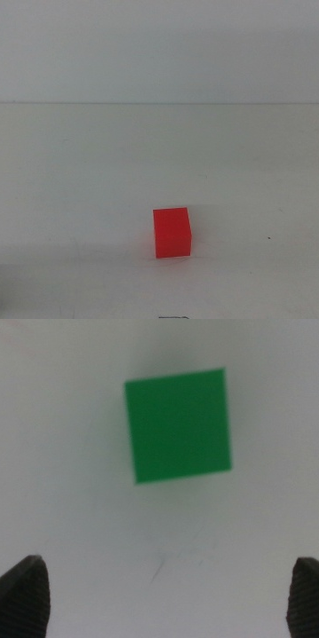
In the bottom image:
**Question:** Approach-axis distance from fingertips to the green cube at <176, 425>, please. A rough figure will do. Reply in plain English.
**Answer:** The green cube at <176, 425> lies ahead of the gripper tips, along the gripper axis, by 9cm.

